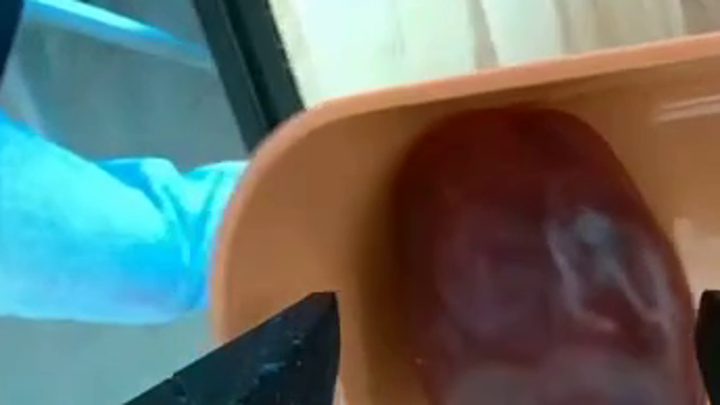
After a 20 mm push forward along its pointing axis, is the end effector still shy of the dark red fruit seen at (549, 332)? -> nope
